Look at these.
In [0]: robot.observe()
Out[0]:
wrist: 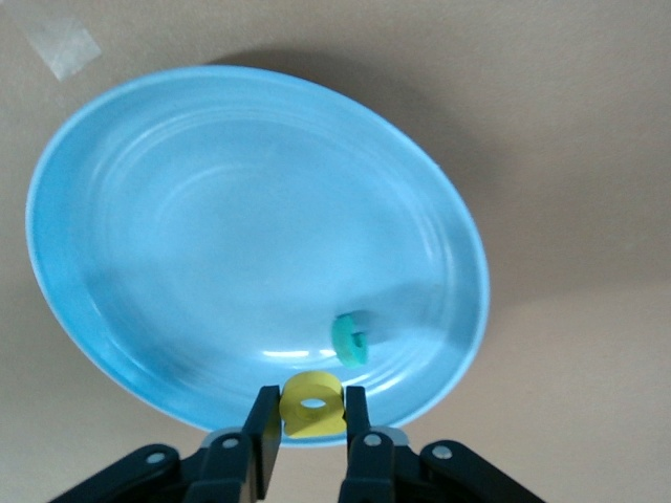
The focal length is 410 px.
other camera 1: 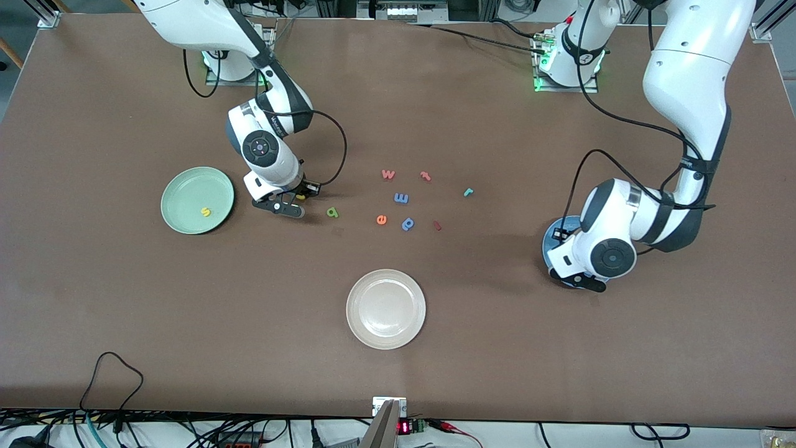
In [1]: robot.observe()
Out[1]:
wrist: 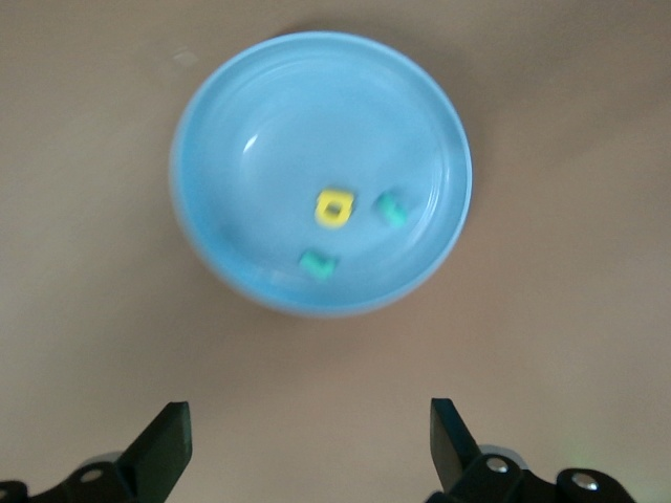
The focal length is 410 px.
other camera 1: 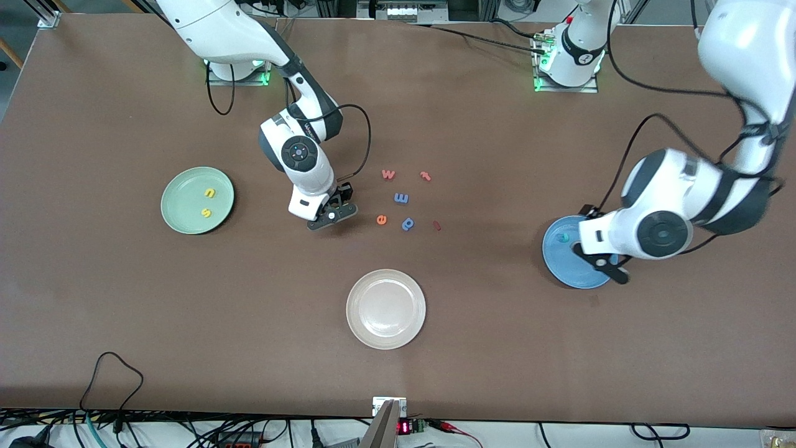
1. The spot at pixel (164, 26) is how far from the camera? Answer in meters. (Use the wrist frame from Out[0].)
~0.144m
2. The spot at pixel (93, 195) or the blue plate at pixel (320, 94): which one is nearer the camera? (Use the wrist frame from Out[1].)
the blue plate at pixel (320, 94)
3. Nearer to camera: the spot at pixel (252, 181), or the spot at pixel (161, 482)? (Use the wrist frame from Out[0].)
the spot at pixel (161, 482)
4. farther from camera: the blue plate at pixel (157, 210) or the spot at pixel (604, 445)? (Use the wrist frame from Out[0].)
the spot at pixel (604, 445)
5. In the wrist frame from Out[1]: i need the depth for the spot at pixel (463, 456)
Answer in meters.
~0.114m
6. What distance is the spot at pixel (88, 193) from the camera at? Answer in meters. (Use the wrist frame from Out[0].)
~0.166m
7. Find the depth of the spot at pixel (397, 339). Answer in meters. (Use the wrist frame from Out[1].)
~0.364m
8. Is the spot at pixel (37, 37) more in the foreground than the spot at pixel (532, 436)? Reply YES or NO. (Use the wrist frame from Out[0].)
YES
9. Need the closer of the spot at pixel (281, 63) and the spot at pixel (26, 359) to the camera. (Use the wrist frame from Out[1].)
the spot at pixel (281, 63)
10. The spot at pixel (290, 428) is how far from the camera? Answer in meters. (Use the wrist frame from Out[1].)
~0.427m
